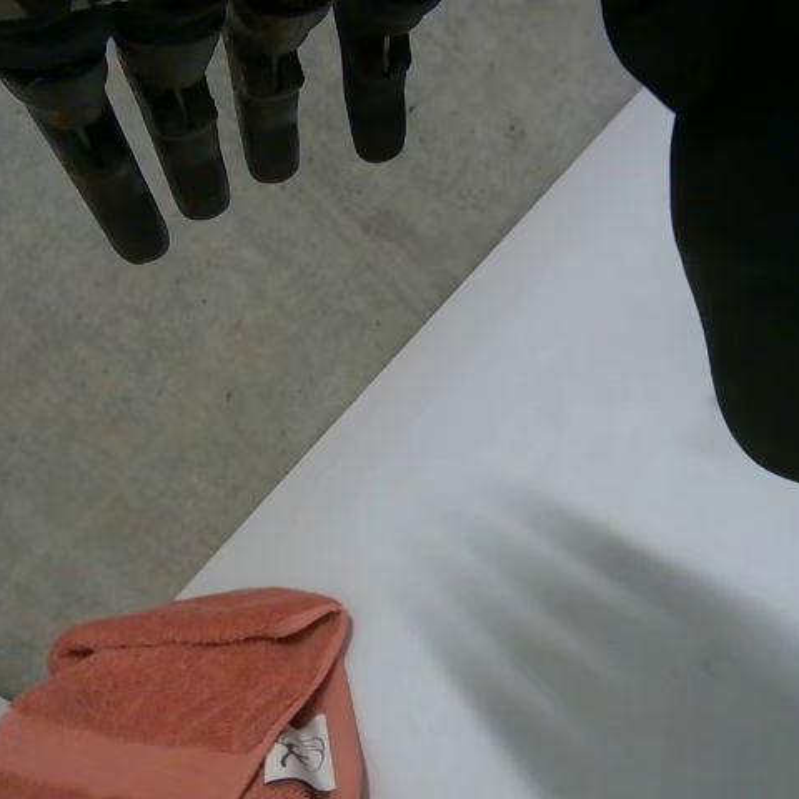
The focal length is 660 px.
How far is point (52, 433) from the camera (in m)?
0.612
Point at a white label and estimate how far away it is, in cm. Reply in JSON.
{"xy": [303, 758], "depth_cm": 30.0}
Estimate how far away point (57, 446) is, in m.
0.615
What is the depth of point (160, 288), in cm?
62.4
